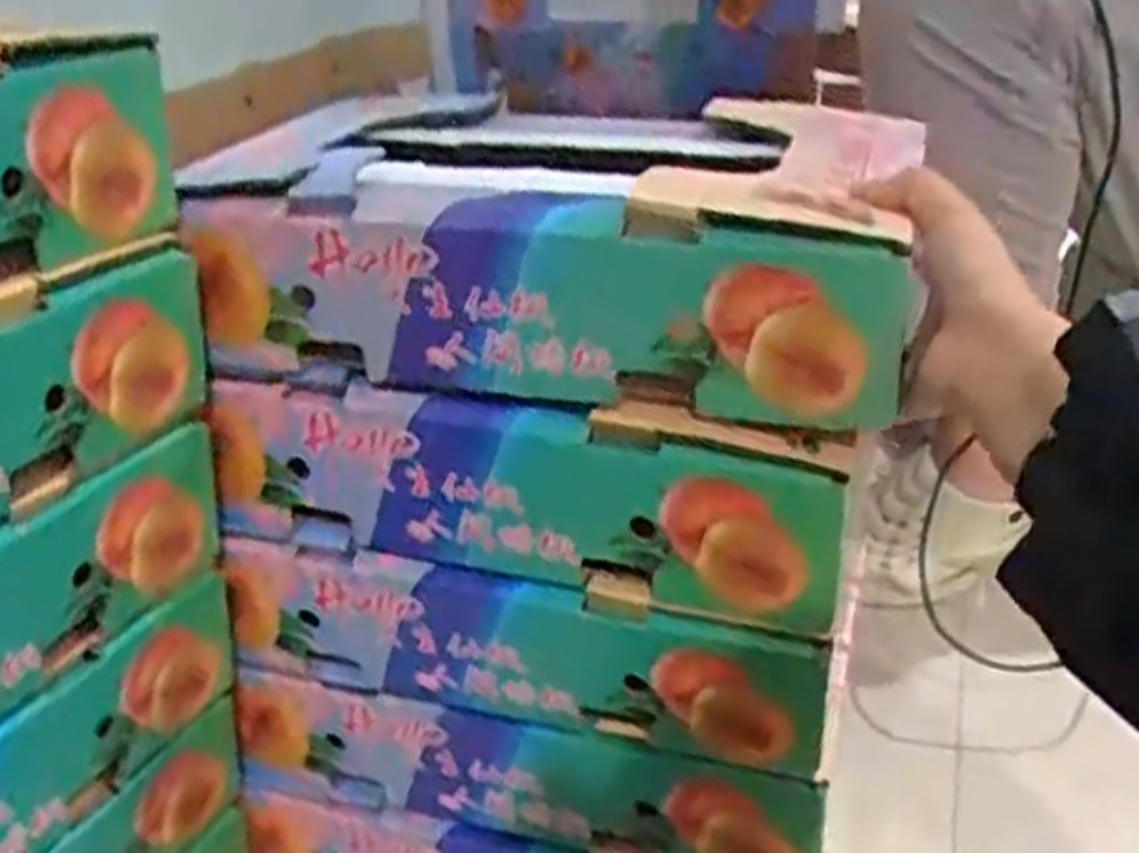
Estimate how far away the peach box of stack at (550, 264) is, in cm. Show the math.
Opposite edges: (182, 217), (917, 274)
Real size ≈ 41.6 cm
Size in pixels = √((917 - 182)² + (274 - 217)²) = 737 px
Focal length ≈ 1190 px
Distance = focal length · real size / size in pixels = 1190 · 41.6 / 737 = 67.2 cm
